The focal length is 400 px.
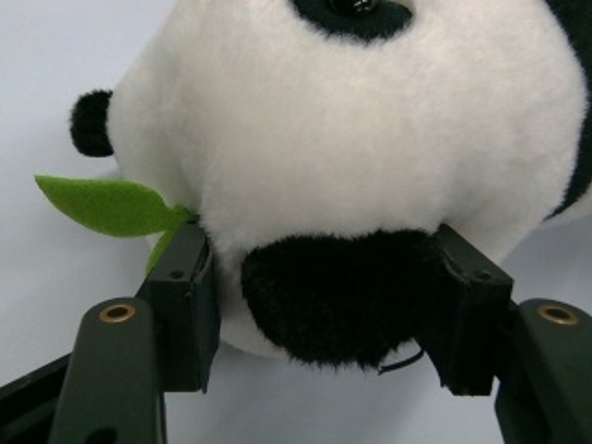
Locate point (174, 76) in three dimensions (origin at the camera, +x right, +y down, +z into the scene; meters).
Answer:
(-0.026, -0.031, 0.085)

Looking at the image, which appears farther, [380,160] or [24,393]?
[380,160]

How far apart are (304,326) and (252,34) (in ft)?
0.235

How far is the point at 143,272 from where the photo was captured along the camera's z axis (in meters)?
0.151

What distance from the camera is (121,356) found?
5.7cm

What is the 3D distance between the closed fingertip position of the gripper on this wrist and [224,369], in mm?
59

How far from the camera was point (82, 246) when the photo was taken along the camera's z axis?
0.149 meters

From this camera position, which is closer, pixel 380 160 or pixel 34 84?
pixel 380 160

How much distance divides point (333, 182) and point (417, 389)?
10.6 centimetres

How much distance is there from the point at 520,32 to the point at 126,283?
146mm

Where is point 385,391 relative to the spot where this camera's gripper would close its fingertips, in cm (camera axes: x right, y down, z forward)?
(3.0, 5.7, 4.0)

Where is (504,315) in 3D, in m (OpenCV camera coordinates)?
(0.037, 0.017, 0.074)

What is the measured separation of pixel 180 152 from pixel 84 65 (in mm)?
157

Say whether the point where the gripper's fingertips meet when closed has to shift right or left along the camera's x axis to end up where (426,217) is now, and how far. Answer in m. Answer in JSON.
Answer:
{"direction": "right", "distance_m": 0.025}

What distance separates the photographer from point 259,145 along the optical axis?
3.71 inches

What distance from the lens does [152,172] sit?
0.098m

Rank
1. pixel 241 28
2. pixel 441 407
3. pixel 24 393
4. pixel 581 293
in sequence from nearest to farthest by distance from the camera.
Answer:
1. pixel 24 393
2. pixel 241 28
3. pixel 441 407
4. pixel 581 293

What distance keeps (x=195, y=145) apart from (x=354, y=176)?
0.121ft

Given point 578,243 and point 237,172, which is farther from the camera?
point 578,243

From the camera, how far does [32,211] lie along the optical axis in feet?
0.493

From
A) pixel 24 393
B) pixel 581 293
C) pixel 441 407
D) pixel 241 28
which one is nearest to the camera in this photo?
pixel 24 393

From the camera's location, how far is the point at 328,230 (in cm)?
9.9

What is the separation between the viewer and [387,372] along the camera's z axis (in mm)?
159

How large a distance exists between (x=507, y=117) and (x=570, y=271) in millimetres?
167

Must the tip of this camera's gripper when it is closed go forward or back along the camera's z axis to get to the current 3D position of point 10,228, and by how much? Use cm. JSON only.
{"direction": "forward", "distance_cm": 3.0}

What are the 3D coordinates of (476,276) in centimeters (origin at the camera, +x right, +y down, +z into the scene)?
(3.3, 1.0, 7.5)

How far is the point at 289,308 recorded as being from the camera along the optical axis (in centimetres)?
10.1
